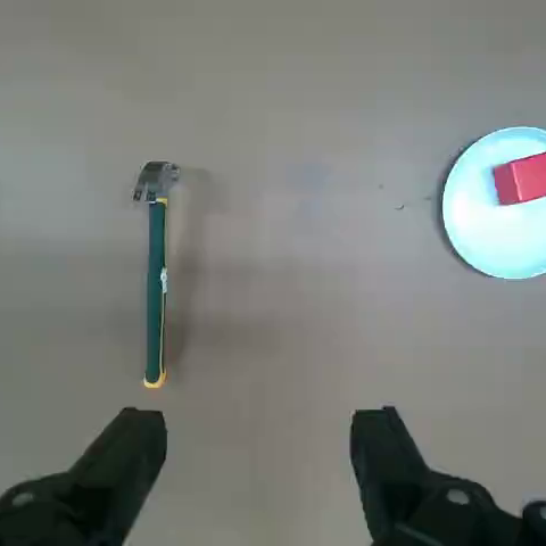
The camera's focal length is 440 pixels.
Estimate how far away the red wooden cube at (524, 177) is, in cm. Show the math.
Real size ≈ 4.9 cm
Edge pixels: (520, 159), (531, 200)
Size in the image = √((531 − 520)² + (200 − 159)²) = 42 px
Depth = focal length × real size ÷ size in the image = 440 × 4.9 ÷ 42 = 51.3 cm
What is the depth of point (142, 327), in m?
0.578
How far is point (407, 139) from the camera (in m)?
0.548
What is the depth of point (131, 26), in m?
0.538
